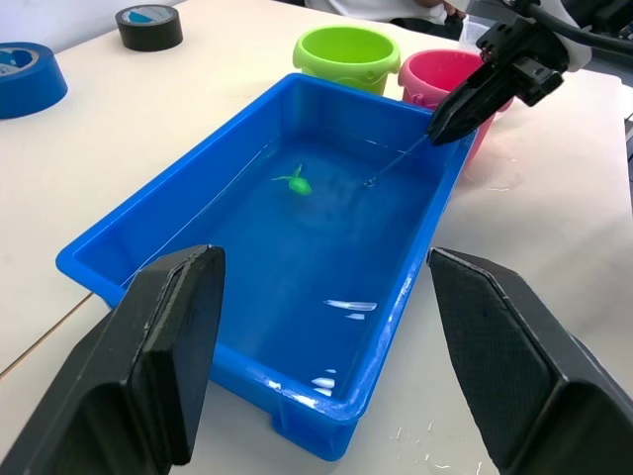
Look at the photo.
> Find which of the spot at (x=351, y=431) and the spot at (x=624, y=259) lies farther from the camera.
spot at (x=624, y=259)
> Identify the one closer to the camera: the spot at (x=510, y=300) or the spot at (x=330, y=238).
spot at (x=510, y=300)
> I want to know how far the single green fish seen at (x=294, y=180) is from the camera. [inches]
14.3
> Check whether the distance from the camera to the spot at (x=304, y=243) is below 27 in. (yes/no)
Yes.
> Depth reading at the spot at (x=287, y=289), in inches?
11.2
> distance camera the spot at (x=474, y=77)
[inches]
10.8
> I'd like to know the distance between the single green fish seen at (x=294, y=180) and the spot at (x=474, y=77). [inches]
6.8
